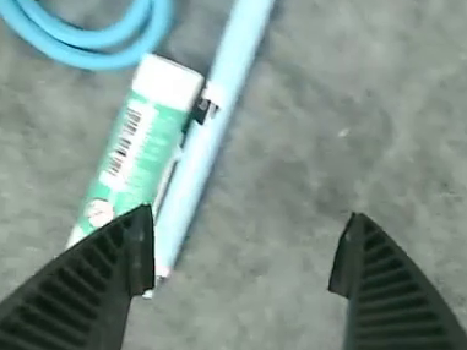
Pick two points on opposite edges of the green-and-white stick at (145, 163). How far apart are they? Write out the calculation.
Real span ~ 2.1 cm
Edge pixels: (107, 148), (168, 173)
Apparent span = sqrt((168 - 107)**2 + (173 - 148)**2) = 66 px
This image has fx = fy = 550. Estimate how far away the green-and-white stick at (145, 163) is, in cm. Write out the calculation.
Distance = focal length * real span / apparent span = 550 * 2.1 / 66 = 17.5 cm
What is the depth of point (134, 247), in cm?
11.7
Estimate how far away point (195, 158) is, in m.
0.177
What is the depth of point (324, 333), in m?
0.201
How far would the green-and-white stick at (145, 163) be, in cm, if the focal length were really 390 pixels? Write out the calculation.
Distance = focal length * real span / apparent span = 390 * 2.1 / 66 = 12.4 cm
